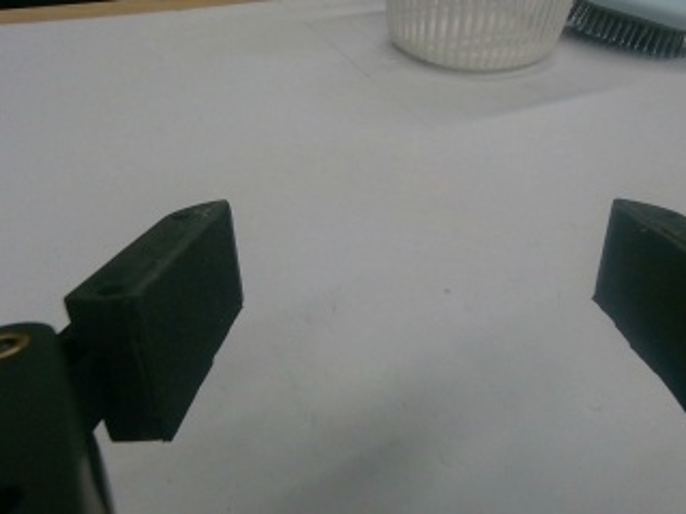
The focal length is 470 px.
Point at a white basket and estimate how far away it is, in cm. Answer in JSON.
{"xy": [466, 35], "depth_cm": 28.7}
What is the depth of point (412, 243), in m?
0.19
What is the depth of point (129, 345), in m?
0.07
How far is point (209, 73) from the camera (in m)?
0.28
